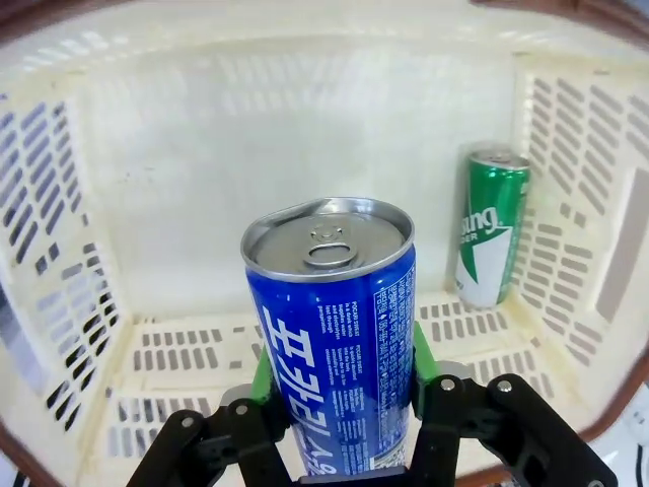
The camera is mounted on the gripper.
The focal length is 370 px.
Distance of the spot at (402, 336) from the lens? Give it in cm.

10.2 cm, roughly.

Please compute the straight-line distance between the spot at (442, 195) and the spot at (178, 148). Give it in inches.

About 8.7 in apart.

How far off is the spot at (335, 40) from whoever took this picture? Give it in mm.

Somewhere near 238 mm.

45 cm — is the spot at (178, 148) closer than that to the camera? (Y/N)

Y

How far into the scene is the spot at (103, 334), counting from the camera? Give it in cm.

The camera is 25.9 cm from the spot at (103, 334).

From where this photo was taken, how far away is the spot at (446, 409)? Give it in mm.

91 mm, roughly.

